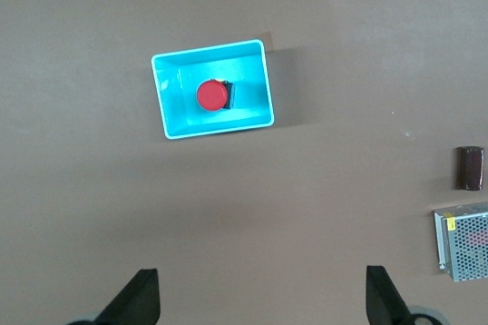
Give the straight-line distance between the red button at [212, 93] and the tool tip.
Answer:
about 31 centimetres
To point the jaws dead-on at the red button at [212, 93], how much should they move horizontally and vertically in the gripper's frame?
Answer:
left: 8 centimetres / up: 10 centimetres
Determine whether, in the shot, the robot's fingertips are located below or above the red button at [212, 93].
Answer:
below
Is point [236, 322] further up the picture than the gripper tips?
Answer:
no
